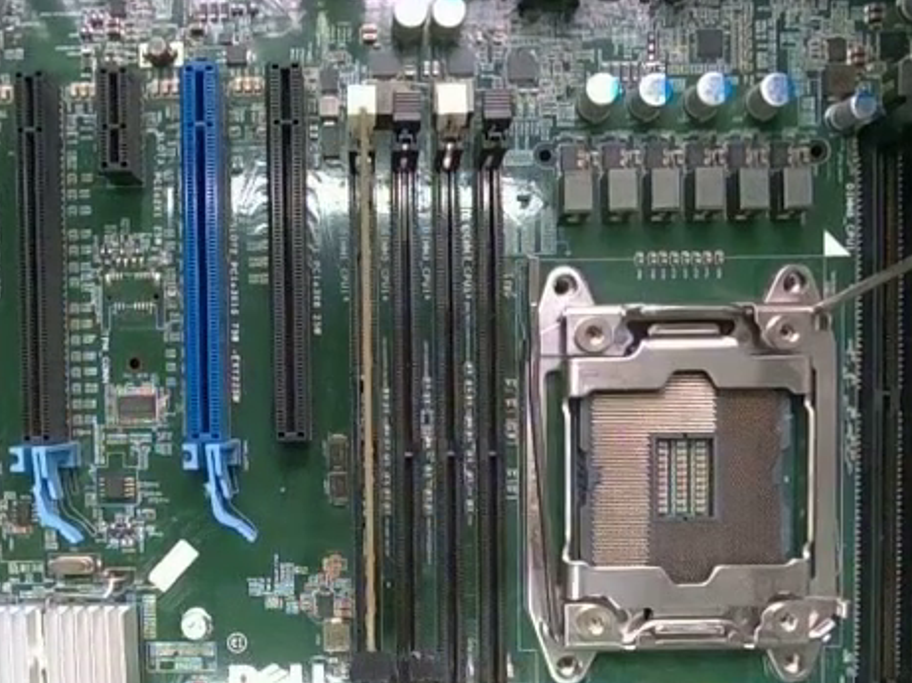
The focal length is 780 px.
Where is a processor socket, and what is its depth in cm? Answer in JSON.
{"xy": [680, 423], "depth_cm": 19.0}
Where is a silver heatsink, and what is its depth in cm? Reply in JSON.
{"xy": [44, 680], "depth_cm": 19.1}
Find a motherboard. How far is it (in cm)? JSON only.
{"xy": [364, 295], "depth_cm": 19.3}
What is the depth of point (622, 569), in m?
0.189
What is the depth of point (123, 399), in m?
0.196
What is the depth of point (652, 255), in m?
0.191
